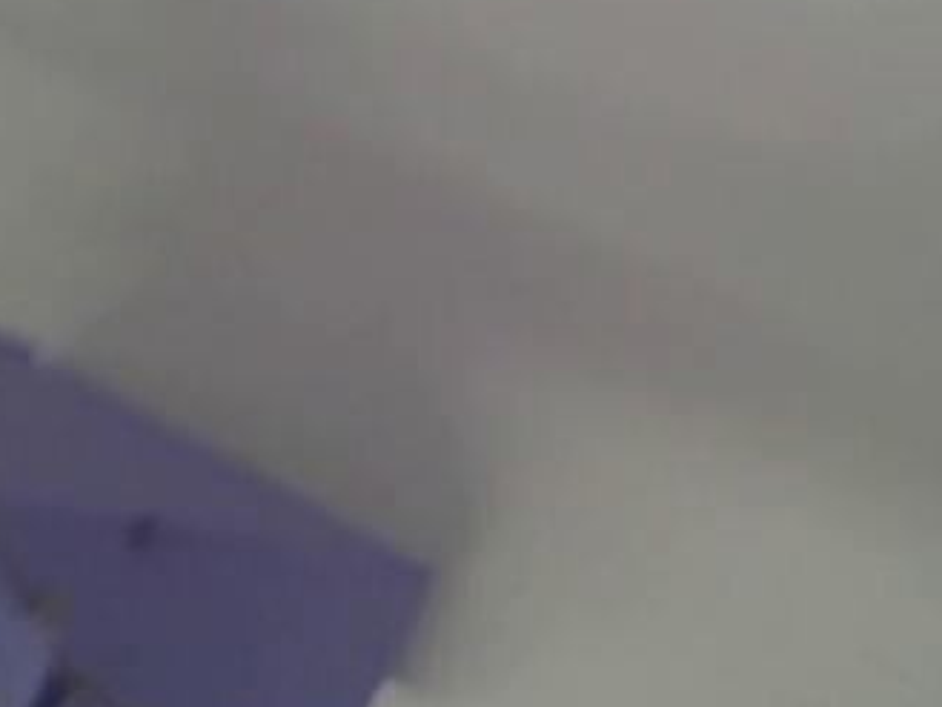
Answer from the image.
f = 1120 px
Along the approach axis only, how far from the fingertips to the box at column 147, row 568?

0.072 meters

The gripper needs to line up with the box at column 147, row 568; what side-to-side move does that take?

0.057 meters to the left

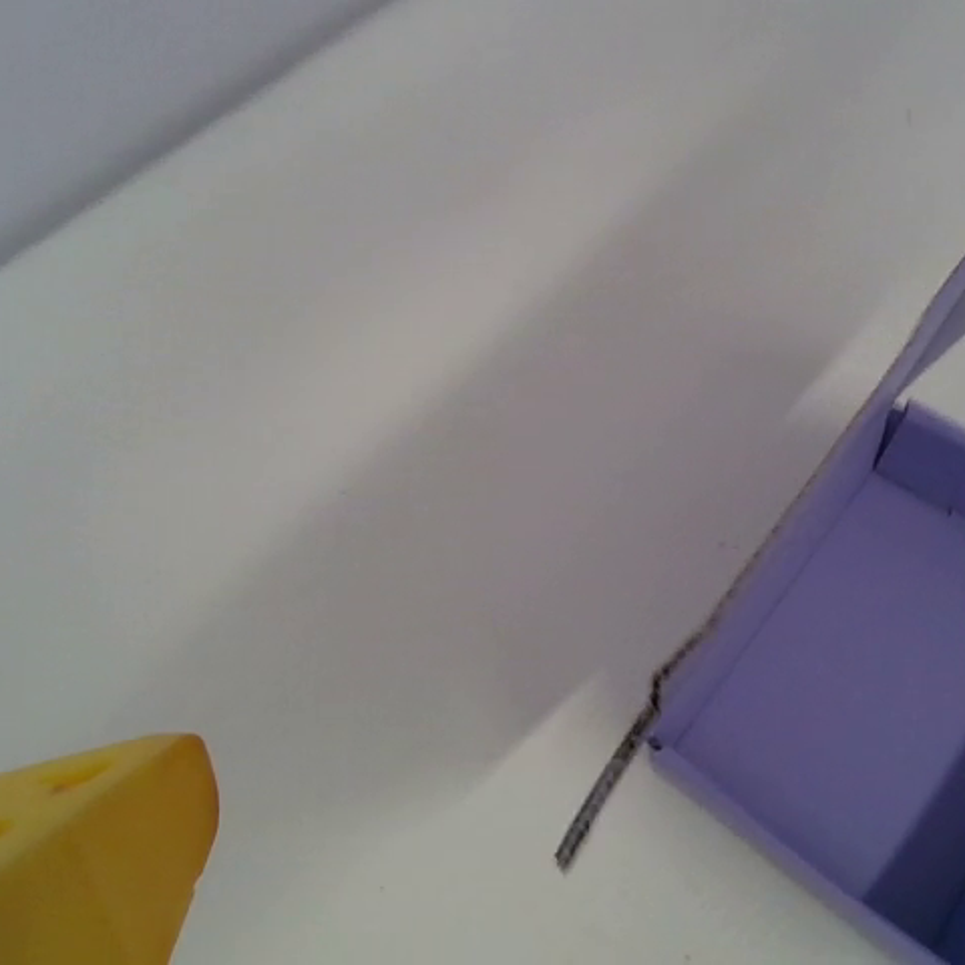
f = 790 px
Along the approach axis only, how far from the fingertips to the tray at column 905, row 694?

0.146 meters

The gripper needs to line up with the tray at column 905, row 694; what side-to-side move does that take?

0.103 meters to the right

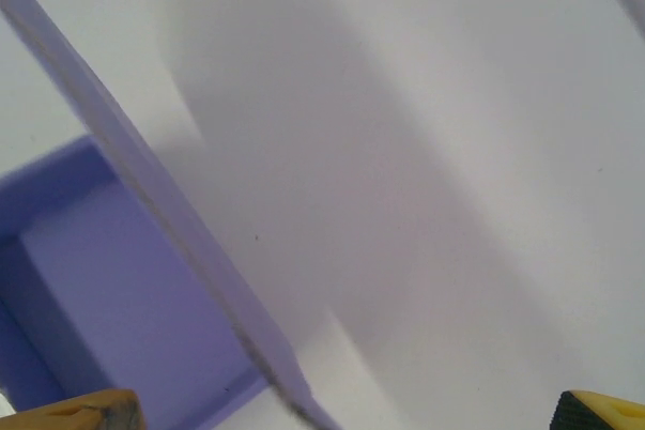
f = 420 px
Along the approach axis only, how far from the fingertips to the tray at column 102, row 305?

0.125 meters

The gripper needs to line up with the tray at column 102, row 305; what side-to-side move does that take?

0.135 meters to the left

